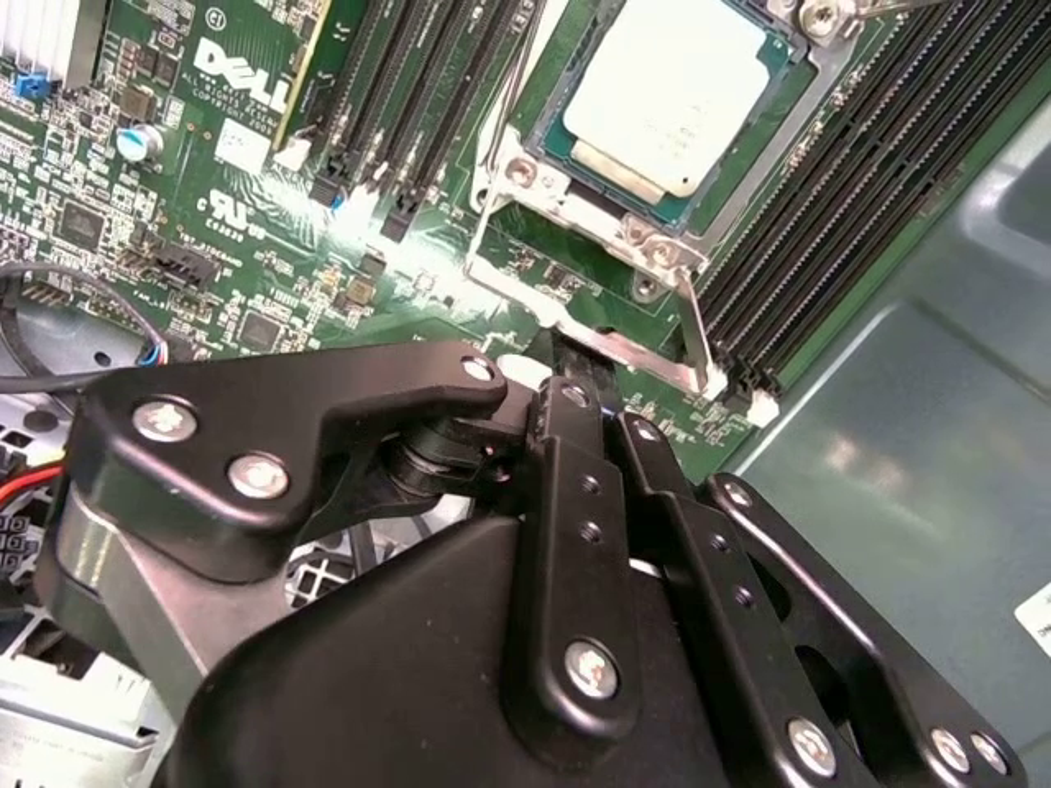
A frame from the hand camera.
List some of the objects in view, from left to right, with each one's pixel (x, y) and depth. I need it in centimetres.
1. silver cylindrical capacitor: [138, 143], 17.2 cm
2. green motherboard: [258, 176], 18.5 cm
3. black RAM slot: [327, 115], 17.0 cm
4. black RAM slot: [329, 183], 16.8 cm
5. black RAM slot: [373, 107], 17.2 cm
6. black RAM slot: [396, 150], 17.8 cm
7. black RAM slot: [422, 171], 18.2 cm
8. black RAM slot: [743, 265], 19.4 cm
9. black RAM slot: [812, 184], 18.3 cm
10. black RAM slot: [854, 191], 18.3 cm
11. black RAM slot: [917, 140], 17.6 cm
12. black RAM slot: [1002, 86], 17.0 cm

